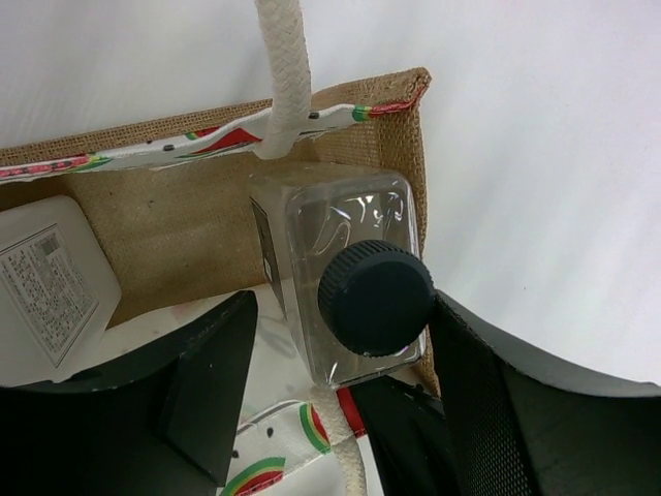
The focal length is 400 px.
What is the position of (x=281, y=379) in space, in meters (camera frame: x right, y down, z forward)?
(-0.026, 0.062, 0.191)

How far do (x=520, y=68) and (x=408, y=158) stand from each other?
24.1 cm

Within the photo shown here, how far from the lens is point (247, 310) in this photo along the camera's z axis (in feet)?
0.450

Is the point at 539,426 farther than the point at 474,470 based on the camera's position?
No

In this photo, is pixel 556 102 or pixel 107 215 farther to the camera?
pixel 556 102

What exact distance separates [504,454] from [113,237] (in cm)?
25.2

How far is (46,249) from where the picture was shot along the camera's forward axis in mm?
178

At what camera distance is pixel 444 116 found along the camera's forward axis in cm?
30.7

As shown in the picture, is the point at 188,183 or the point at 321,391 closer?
the point at 321,391

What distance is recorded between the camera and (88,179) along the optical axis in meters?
0.242

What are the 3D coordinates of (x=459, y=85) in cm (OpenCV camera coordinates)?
(9.4, -12.4, 30.5)

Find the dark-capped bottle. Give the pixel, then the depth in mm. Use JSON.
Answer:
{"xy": [351, 238], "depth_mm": 129}

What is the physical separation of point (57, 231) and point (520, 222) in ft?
1.105

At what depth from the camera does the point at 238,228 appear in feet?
0.905

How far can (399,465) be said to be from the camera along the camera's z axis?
17.1 centimetres

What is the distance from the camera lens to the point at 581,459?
0.056 metres

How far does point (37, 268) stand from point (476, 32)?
31.5 cm

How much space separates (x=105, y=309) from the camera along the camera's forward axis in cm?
22.1
